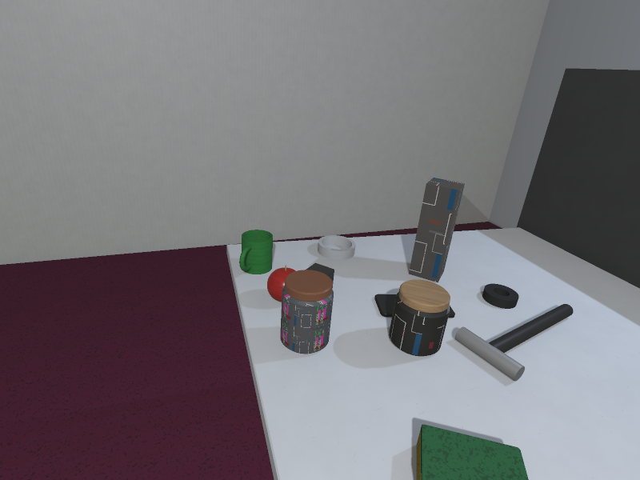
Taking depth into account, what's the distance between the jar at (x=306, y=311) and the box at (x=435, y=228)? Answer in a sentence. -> The real-world distance between the jar at (x=306, y=311) and the box at (x=435, y=228) is approximately 15.2 inches.
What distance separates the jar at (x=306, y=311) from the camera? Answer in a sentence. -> From the viewpoint of this photo, the jar at (x=306, y=311) is 22.2 inches away.
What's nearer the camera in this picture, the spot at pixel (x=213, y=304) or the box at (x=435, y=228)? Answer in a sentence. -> Of the spot at pixel (x=213, y=304) and the box at (x=435, y=228), the camera is closer to the box at (x=435, y=228).
